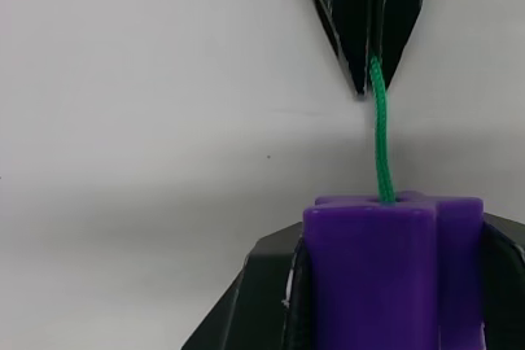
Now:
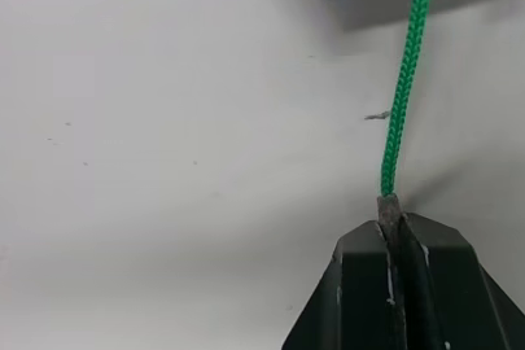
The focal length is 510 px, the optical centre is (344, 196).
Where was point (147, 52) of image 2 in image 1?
[98, 116]
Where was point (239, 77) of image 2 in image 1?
[190, 163]
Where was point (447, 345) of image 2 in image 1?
on the gripper
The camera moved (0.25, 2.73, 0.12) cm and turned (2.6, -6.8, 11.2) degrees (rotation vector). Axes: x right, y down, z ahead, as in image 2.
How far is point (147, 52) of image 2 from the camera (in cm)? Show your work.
In image 1: (98, 116)
Lens distortion: small
With the camera's turn undone = (98, 116) rotated by (-2.6, 6.8, -11.2) degrees = (161, 184)
Shift in y = 184 − 52 = 132 px
Pixels from centre = 184 − 196 = -12 px
Depth = (focal length × move down − pixels from centre × move ahead) / shift = (510 × 2.73 − (-12) × 0.12) / 132 = (1392.3 − (-1.44)) / 132 = 1393.74 / 132 = 10.6 cm
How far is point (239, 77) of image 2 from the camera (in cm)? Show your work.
In image 1: (190, 163)
Lens distortion: small
With the camera's turn undone = (190, 163) rotated by (-2.6, 6.8, -11.2) degrees = (253, 211)
Shift in y = 211 − 77 = 134 px
Pixels from centre = 211 − 196 = 15 px
Depth = (focal length × move down − pixels from centre × move ahead) / shift = (510 × 2.73 − 15 × 0.12) / 134 = (1392.3 − 1.8) / 134 = 1390.5 / 134 = 10.4 cm
